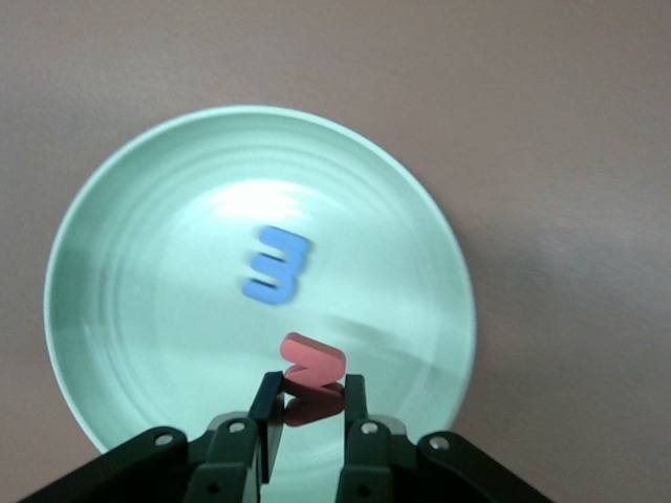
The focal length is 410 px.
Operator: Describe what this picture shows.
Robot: A black gripper holds a red letter-shaped piece over a pale green plate that has a blue letter-shaped piece on it.
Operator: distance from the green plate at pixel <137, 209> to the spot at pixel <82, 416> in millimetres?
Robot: 105 mm
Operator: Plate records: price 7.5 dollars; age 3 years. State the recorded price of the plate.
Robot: 7.5 dollars
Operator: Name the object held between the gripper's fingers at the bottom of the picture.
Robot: A red letter-shaped piece
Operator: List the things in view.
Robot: A pale green plate, a blue letter-shaped piece, a red letter-shaped piece and a black gripper.
